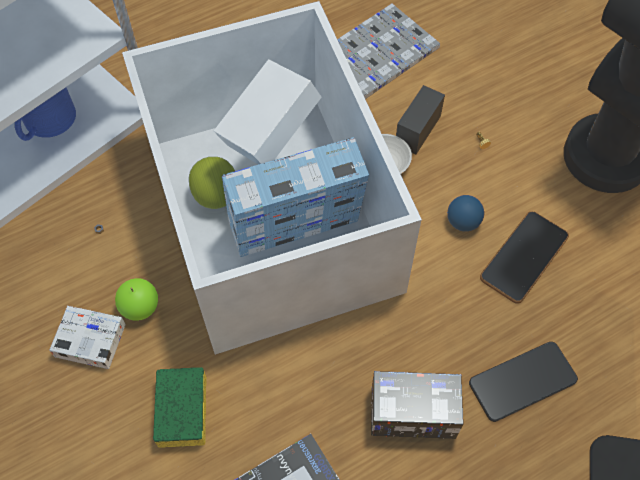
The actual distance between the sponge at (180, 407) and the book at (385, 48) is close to seventy-three centimetres.
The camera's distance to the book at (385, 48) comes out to one hundred forty-eight centimetres.
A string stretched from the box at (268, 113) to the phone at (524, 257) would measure forty-five centimetres.
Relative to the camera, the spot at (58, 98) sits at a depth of one hundred thirty-three centimetres.
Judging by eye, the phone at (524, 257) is one hundred twenty-eight centimetres from the camera.
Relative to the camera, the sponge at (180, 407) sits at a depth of one hundred fourteen centimetres.
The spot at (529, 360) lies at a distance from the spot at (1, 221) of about eighty-three centimetres.
